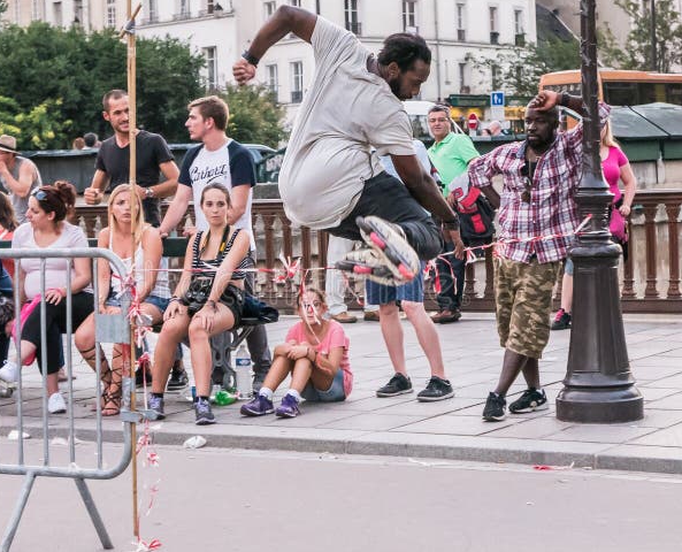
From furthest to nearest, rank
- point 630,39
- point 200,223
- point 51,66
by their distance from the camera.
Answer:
point 630,39, point 51,66, point 200,223

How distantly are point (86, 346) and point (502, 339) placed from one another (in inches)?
99.4

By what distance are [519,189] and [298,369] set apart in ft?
5.94

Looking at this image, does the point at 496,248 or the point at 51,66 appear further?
the point at 51,66

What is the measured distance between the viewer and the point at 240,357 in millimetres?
10760

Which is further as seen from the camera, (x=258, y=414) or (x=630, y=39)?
(x=630, y=39)

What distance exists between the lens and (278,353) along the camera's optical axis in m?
10.1

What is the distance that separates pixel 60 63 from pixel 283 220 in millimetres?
42483

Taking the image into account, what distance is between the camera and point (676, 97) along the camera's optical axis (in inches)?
1896

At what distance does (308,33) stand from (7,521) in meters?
2.64

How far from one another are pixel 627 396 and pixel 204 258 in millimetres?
2789

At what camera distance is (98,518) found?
651 centimetres

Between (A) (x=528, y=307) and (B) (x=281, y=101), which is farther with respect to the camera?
(B) (x=281, y=101)

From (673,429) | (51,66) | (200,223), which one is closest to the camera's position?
(673,429)

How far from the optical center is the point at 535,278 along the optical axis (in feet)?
30.6

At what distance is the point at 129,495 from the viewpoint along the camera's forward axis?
7758 millimetres

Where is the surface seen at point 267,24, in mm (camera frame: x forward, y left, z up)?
(7343, 333, 1138)

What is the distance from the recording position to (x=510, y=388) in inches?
400

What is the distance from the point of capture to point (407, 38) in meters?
7.97

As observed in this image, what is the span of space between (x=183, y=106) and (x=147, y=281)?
52.7m

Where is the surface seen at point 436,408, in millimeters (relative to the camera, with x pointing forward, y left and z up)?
(10037, -589, -820)

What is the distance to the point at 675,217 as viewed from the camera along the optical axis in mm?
14783

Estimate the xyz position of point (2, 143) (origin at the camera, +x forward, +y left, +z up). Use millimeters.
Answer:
(14312, 2997, 1178)
